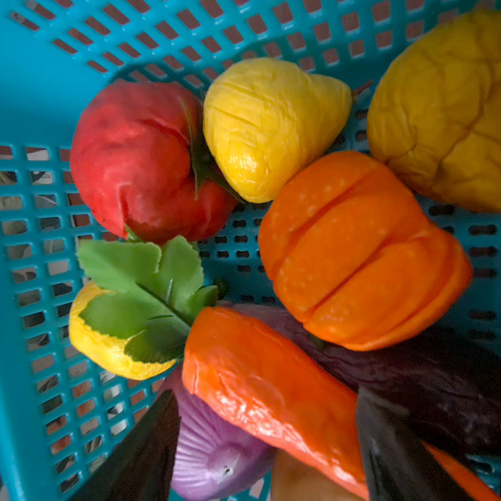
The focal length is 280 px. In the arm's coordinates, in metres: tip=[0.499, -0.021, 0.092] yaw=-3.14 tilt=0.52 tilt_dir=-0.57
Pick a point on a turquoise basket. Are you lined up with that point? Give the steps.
Turquoise basket: pixel (8, 63)
Going straight down, the gripper lands at: (263, 405)
Error right in the picture ≈ -0.119 m
Error up in the picture ≈ 0.115 m
Picture right, in the arm's axes = (cos(yaw), sin(yaw)) = (cos(-3.14), sin(-3.14)) = (-1.000, -0.002)
Picture up, in the arm's axes = (-sin(yaw), cos(yaw)) = (0.002, -1.000)
Move = error right * picture right + error up * picture up = -0.119 * (-1.000, -0.002) + 0.115 * (0.002, -1.000) = (0.119, -0.115) m
Target = tip + move = (0.499, -0.021) + (0.119, -0.115) = (0.618, -0.136) m
Length of the move = sqrt(0.119^2 + (-0.115)^2) = 0.165 m
Lined up (within 0.02 m)? 0.165 >= 0.02, so no
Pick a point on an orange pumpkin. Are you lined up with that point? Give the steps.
Orange pumpkin: pixel (368, 272)
Going straight down, the gripper lands at: (263, 405)
Error right in the picture ≈ 0.029 m
Error up in the picture ≈ 0.043 m
Picture right, in the arm's axes = (cos(yaw), sin(yaw)) = (cos(-3.14), sin(-3.14)) = (-1.000, -0.002)
Picture up, in the arm's axes = (-sin(yaw), cos(yaw)) = (0.002, -1.000)
Move = error right * picture right + error up * picture up = 0.029 * (-1.000, -0.002) + 0.043 * (0.002, -1.000) = (-0.029, -0.043) m
Target = tip + move = (0.499, -0.021) + (-0.029, -0.043) = (0.470, -0.064) m
Length of the move = sqrt((-0.029)^2 + (-0.043)^2) = 0.052 m
Lined up (within 0.02 m)? 0.052 >= 0.02, so no
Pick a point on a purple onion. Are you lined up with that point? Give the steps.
Purple onion: pixel (223, 460)
Going straight down, the gripper lands at: (263, 405)
Error right in the picture ≈ -0.023 m
Error up in the picture ≈ -0.039 m
Picture right, in the arm's axes = (cos(yaw), sin(yaw)) = (cos(-3.14), sin(-3.14)) = (-1.000, -0.002)
Picture up, in the arm's axes = (-sin(yaw), cos(yaw)) = (0.002, -1.000)
Move = error right * picture right + error up * picture up = -0.023 * (-1.000, -0.002) + (-0.039) * (0.002, -1.000) = (0.023, 0.039) m
Target = tip + move = (0.499, -0.021) + (0.023, 0.039) = (0.522, 0.018) m
Length of the move = sqrt(0.023^2 + 0.039^2) = 0.045 m
Lined up (within 0.02 m)? 0.045 >= 0.02, so no
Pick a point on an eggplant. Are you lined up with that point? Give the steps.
Eggplant: pixel (437, 374)
Going straight down, the gripper lands at: (263, 405)
Error right in the picture ≈ 0.053 m
Error up in the picture ≈ 0.008 m
Picture right, in the arm's axes = (cos(yaw), sin(yaw)) = (cos(-3.14), sin(-3.14)) = (-1.000, -0.002)
Picture up, in the arm's axes = (-sin(yaw), cos(yaw)) = (0.002, -1.000)
Move = error right * picture right + error up * picture up = 0.053 * (-1.000, -0.002) + 0.008 * (0.002, -1.000) = (-0.053, -0.008) m
Target = tip + move = (0.499, -0.021) + (-0.053, -0.008) = (0.446, -0.029) m
Length of the move = sqrt((-0.053)^2 + (-0.008)^2) = 0.054 m
Lined up (within 0.02 m)? 0.054 >= 0.02, so no
